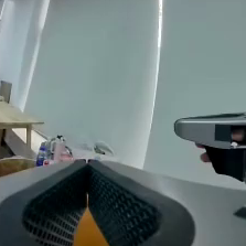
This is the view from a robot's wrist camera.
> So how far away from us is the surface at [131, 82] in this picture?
113.6 cm
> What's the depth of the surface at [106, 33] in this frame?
121.1 cm
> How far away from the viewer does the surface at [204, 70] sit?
86.2 cm
